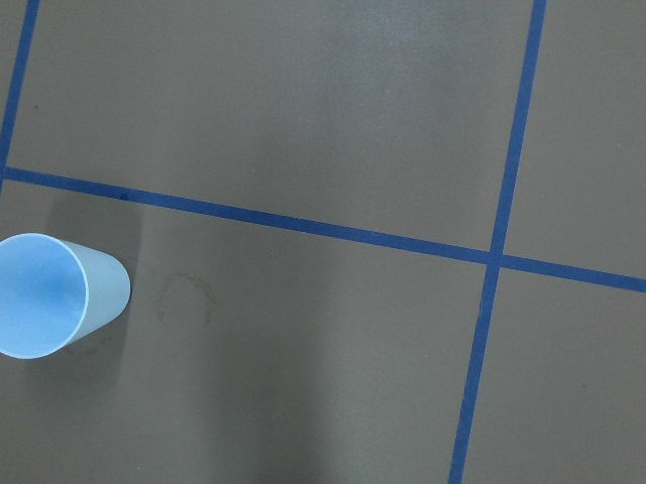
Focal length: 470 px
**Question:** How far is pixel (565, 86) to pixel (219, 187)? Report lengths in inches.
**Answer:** 11.0 in

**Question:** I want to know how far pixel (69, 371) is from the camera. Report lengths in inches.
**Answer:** 14.5 in

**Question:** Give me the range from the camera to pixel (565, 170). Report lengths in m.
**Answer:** 0.358 m

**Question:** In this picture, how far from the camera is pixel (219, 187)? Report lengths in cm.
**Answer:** 36.7 cm

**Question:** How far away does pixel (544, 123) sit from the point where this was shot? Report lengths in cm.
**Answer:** 35.9 cm

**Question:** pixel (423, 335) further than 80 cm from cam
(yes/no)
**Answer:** No

